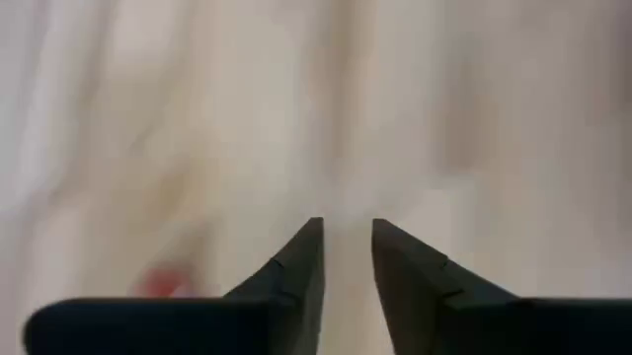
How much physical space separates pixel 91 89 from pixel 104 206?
0.262ft

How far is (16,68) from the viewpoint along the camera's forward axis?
21.2cm

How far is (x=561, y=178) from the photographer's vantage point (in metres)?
0.225

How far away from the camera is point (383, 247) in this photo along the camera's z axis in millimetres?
89

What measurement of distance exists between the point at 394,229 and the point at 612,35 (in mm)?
269

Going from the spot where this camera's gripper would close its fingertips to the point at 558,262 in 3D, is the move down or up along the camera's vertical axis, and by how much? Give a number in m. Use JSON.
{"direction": "down", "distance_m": 0.038}

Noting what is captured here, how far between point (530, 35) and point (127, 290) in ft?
1.089

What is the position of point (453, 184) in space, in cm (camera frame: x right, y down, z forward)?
(9.3, 0.2, 22.1)

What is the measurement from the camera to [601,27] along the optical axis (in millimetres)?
234

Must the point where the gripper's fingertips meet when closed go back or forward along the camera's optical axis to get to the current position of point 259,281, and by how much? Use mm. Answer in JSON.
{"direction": "back", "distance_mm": 45}

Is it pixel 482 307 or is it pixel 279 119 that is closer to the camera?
pixel 482 307

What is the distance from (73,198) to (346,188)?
180 mm

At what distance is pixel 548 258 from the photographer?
0.724ft

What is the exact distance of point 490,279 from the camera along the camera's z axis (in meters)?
0.218

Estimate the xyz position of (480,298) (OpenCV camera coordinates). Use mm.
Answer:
(29, 21, 58)

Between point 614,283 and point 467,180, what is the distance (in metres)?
0.126

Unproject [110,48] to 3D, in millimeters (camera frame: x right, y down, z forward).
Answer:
(-143, -91, 216)

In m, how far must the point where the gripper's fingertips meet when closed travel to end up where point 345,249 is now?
0.109

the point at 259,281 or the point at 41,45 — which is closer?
the point at 259,281

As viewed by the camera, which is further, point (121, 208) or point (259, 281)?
point (121, 208)

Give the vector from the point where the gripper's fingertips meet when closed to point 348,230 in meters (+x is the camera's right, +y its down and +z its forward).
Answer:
(0.009, 0.014, 0.106)

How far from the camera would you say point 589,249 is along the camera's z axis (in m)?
0.222

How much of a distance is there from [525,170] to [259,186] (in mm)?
187

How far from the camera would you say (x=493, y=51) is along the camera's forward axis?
0.751 ft

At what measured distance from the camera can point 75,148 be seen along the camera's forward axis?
210 mm
